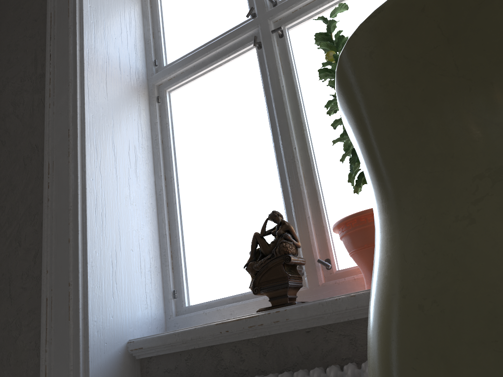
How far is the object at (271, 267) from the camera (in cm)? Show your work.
Opposite edges: (271, 212), (296, 304)
Real size ≈ 32.1 cm
Apparent size = √((296 − 271)² + (304 − 212)²) = 95 px
Focal length ≈ 440 px
Depth = focal length × real size / apparent size = 440 × 32.1 / 95 = 148.7 cm
